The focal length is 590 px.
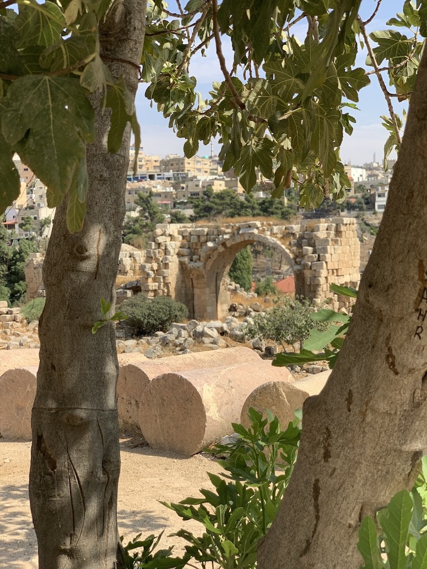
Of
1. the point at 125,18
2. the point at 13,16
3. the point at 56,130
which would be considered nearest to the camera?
the point at 56,130

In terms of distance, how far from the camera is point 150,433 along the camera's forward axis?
5.75 meters

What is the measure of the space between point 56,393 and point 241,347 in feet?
17.2

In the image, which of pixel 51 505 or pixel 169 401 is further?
pixel 169 401

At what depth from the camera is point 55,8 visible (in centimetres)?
106

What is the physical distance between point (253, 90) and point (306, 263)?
14670 millimetres

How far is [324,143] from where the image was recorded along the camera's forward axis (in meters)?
1.62

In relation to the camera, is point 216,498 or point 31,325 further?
point 31,325

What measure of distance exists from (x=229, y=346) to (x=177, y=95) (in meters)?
10.3

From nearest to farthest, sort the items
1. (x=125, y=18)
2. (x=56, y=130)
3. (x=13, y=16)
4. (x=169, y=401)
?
(x=56, y=130) → (x=13, y=16) → (x=125, y=18) → (x=169, y=401)

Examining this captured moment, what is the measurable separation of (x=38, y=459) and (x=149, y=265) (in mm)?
16732

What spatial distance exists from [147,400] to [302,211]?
35.6 m

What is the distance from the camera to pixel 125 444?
6.08m

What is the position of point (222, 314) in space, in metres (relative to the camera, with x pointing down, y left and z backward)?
(0.97, -0.27, -18.69)

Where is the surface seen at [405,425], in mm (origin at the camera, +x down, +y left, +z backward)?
(246, -336, -1024)

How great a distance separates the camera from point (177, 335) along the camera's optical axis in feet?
43.7

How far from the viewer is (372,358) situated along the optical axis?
40.4 inches

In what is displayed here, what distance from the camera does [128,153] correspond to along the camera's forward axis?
179 centimetres

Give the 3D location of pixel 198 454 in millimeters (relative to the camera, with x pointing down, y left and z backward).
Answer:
(1593, 143, -5480)

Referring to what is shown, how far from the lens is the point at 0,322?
16.7 meters

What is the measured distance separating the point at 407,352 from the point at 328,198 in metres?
2.31

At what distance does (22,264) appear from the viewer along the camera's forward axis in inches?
876

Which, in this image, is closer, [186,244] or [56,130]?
[56,130]
